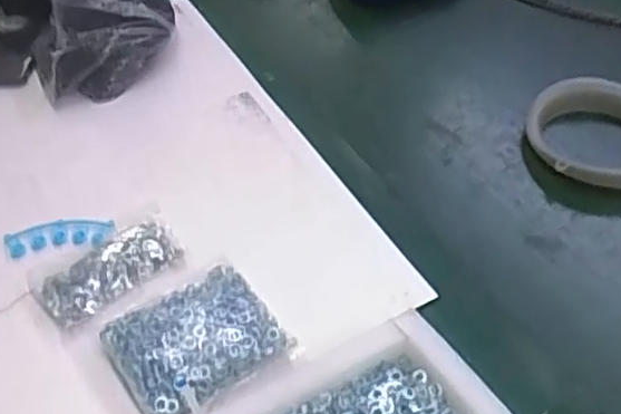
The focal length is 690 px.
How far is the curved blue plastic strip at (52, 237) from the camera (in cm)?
63.4
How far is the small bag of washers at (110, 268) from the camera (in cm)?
59.1
